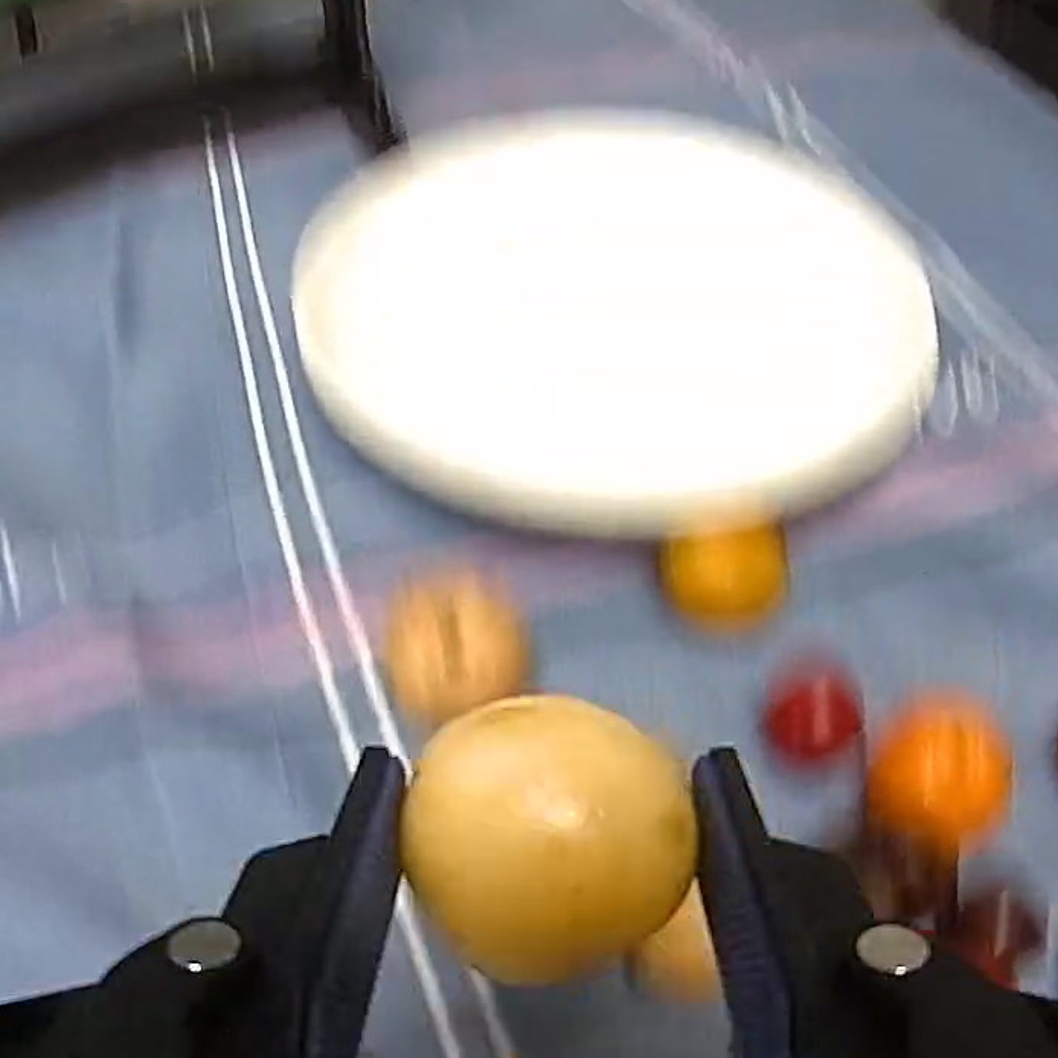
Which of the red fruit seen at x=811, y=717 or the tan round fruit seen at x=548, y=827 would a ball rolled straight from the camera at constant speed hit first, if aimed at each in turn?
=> The tan round fruit
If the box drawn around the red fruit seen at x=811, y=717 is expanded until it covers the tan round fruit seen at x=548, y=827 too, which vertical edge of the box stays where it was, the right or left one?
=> Right
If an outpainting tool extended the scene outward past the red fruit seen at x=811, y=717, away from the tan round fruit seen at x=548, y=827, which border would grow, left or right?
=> Right
